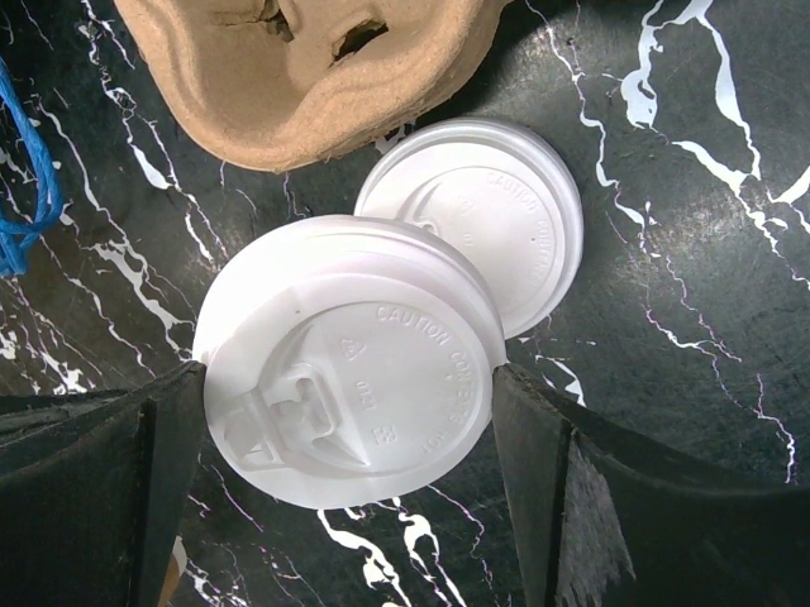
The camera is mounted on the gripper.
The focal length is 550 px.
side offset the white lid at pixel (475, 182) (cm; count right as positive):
+4
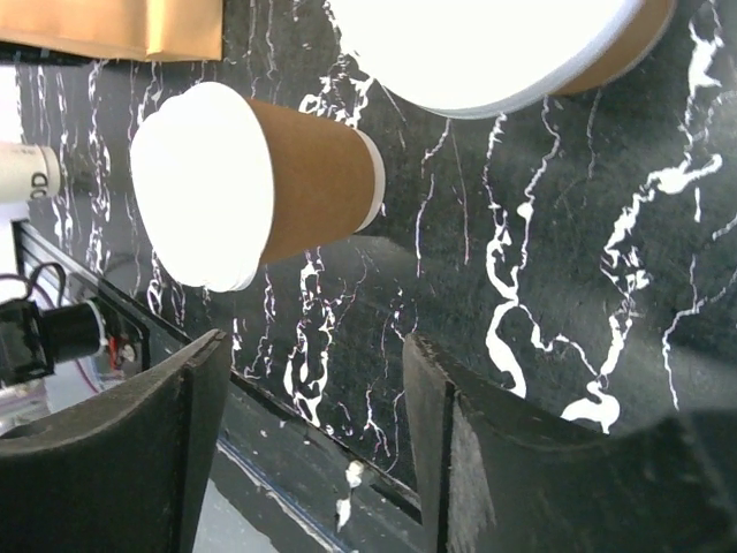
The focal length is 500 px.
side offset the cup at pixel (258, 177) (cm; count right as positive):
-2
